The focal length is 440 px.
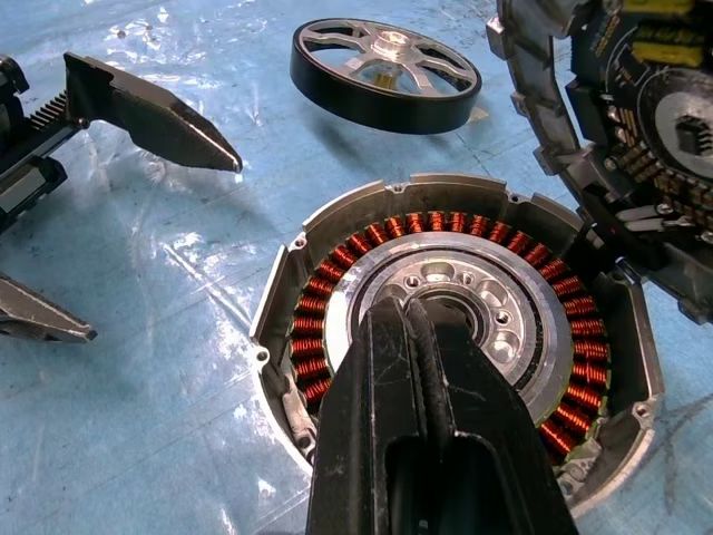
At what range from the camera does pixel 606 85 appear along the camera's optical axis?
3.18 inches

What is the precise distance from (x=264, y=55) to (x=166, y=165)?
98 millimetres

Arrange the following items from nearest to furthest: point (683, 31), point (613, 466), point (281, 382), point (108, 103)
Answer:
1. point (683, 31)
2. point (613, 466)
3. point (281, 382)
4. point (108, 103)

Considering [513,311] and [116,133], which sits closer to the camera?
[513,311]

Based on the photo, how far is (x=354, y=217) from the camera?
0.131 meters

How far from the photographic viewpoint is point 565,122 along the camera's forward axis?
0.312ft

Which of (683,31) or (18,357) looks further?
(18,357)

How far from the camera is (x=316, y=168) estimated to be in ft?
0.618

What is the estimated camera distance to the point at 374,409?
6.1 cm

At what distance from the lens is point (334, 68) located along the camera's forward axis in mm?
169

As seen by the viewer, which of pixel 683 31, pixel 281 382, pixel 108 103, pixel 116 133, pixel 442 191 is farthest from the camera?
pixel 116 133

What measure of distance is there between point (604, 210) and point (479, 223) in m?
0.036

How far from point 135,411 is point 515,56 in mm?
138

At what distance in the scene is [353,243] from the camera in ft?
0.420

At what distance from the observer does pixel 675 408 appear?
0.120 m

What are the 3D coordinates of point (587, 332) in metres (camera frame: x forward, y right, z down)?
(0.106, 0.057, 0.015)

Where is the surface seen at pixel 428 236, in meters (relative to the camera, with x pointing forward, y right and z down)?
(0.125, 0.022, -0.010)

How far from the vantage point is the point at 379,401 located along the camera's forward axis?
62mm

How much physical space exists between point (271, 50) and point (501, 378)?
9.52 inches

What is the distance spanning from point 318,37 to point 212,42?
109mm

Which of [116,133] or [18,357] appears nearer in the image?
[18,357]

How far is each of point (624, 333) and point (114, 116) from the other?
18.3 cm

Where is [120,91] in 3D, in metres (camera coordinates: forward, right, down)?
(0.154, -0.082, -0.064)
